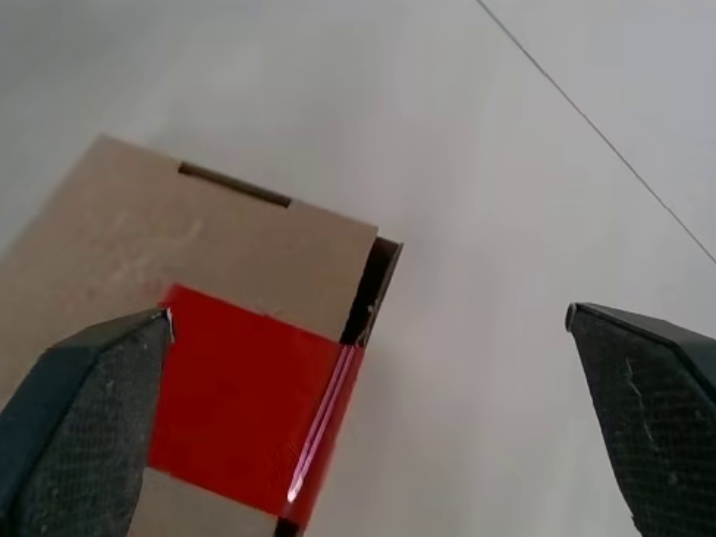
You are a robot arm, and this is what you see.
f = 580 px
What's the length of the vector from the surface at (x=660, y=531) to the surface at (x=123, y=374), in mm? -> A string stretched from the surface at (x=660, y=531) to the surface at (x=123, y=374) would measure 75 mm.
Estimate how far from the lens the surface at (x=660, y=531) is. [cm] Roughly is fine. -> From the lens, the surface at (x=660, y=531) is about 7 cm away.
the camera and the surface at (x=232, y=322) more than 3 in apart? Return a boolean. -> true
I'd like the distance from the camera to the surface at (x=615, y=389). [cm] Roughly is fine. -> In camera coordinates, the surface at (x=615, y=389) has a depth of 9 cm.
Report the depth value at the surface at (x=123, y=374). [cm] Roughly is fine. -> From the viewpoint of this photo, the surface at (x=123, y=374) is 8 cm away.
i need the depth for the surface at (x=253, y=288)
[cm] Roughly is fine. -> The surface at (x=253, y=288) is at a depth of 15 cm.
